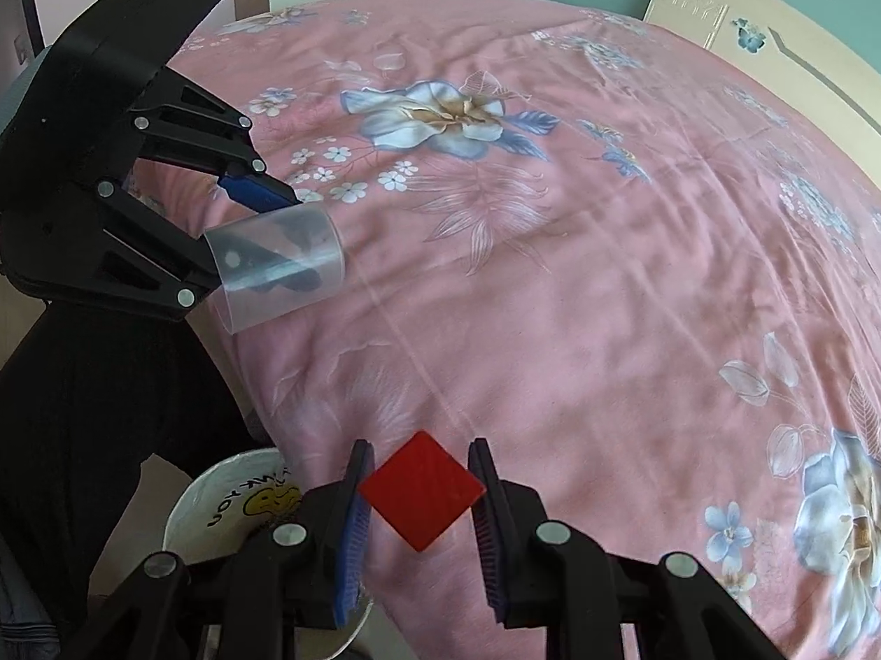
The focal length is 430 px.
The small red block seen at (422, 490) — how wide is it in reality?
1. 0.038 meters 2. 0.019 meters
2

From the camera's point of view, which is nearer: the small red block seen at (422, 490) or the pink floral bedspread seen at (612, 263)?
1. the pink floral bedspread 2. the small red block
2

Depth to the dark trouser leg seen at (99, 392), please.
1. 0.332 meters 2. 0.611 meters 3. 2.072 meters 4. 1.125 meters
1

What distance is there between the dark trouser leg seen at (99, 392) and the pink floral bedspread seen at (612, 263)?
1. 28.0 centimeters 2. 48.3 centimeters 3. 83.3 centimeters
2

